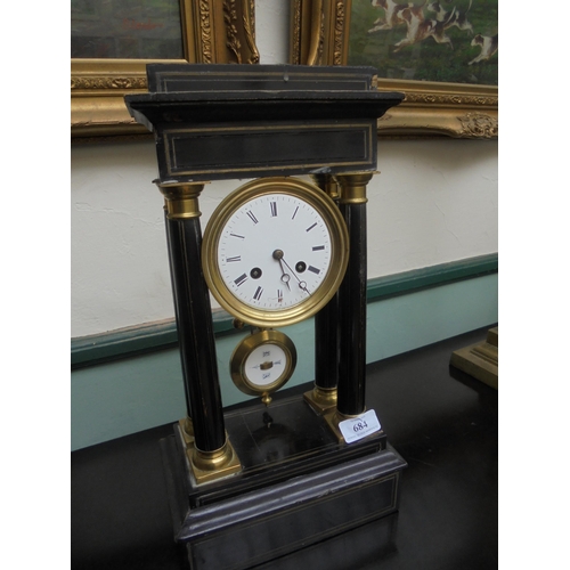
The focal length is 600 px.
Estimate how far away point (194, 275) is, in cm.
44.3
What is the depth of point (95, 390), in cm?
59.0
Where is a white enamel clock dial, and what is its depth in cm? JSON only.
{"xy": [275, 251], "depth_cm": 45.7}
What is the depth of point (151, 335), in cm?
59.8
